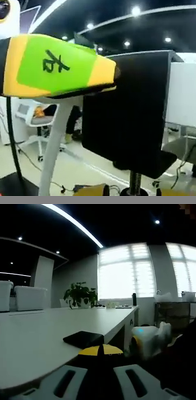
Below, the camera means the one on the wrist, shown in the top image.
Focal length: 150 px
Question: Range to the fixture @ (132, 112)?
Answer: 2.3 inches

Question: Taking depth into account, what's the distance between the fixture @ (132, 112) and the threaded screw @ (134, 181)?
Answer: 2.2 inches

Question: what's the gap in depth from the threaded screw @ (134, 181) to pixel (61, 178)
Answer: 39.8 inches

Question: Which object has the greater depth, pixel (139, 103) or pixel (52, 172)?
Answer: pixel (52, 172)

